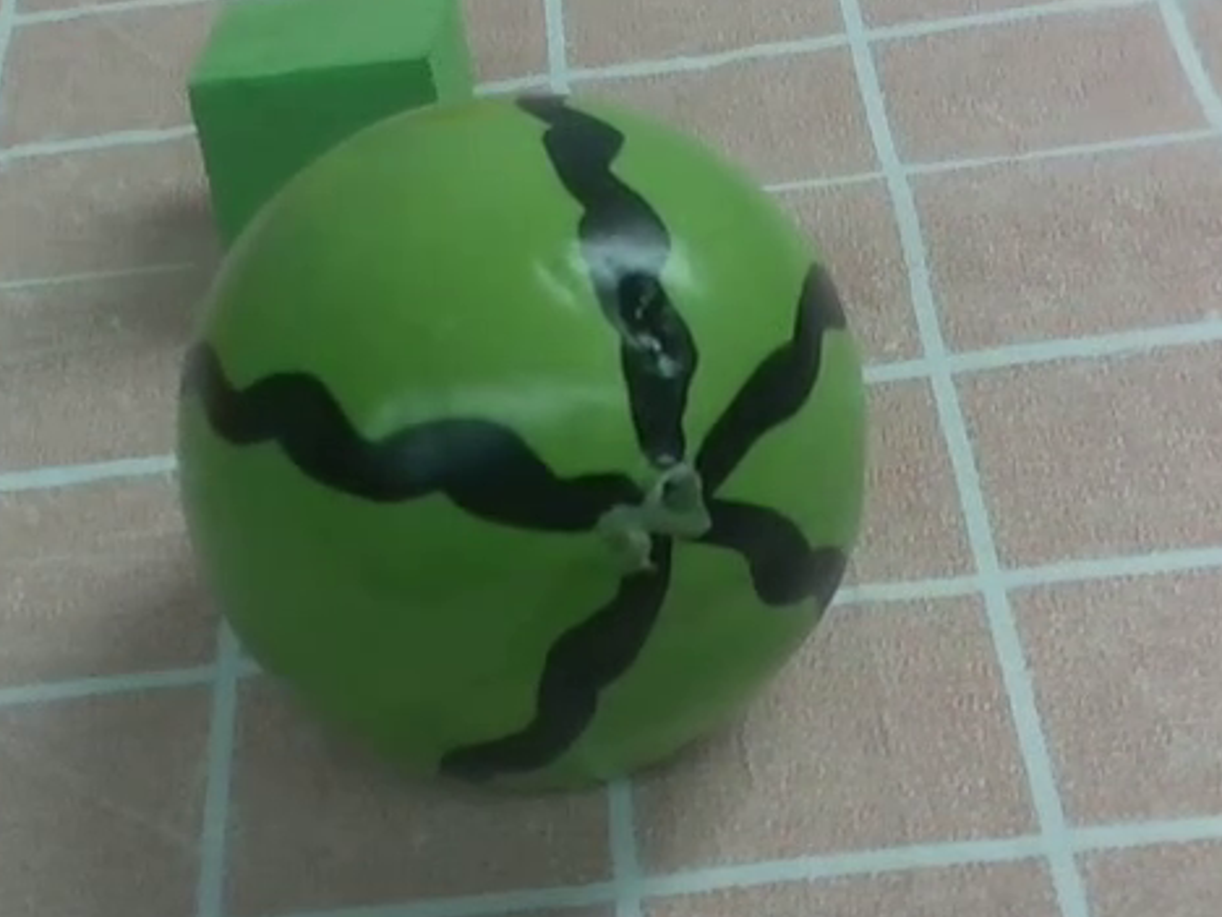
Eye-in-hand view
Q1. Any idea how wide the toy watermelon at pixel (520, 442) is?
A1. 0.073 m

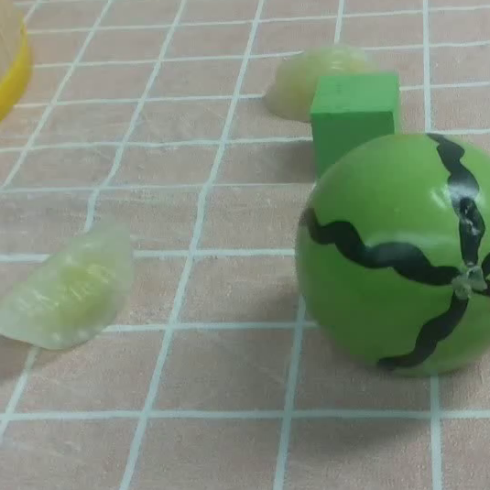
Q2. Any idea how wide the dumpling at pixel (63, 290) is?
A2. 0.034 m

